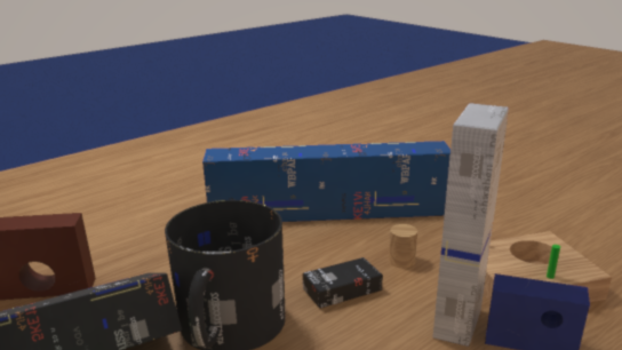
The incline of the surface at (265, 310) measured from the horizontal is 89°.
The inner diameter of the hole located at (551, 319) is 15 mm.
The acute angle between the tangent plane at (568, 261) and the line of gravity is 90°.
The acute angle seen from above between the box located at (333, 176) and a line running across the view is 3°.
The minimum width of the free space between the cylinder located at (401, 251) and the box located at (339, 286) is 30 mm.
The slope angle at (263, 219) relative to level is 90°.
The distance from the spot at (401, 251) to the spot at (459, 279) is 118 mm.
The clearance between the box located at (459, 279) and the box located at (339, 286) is 55 mm.
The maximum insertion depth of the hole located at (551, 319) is 17 mm.
